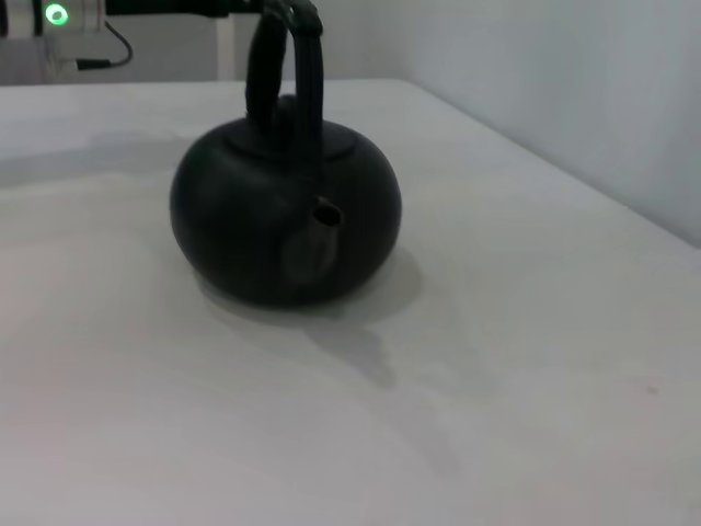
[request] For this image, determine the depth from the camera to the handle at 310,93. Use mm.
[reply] 318 mm
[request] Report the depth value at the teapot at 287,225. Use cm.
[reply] 32.1 cm
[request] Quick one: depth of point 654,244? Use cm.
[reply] 47.1 cm
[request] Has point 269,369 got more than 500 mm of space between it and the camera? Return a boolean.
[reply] false
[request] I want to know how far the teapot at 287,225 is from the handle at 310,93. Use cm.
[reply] 6.4 cm
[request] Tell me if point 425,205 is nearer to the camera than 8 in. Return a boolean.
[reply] false
